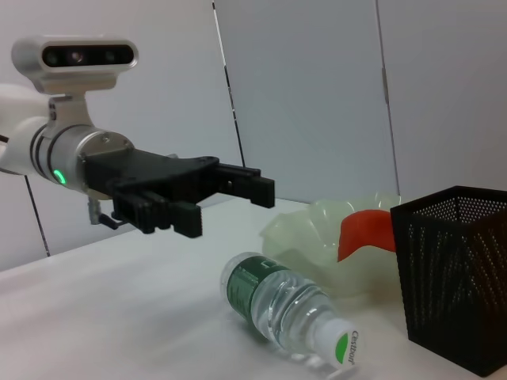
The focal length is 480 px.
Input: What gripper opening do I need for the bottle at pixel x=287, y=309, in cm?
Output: About 6.1 cm.
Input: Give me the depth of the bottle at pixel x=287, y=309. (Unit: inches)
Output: About 14.6 in.
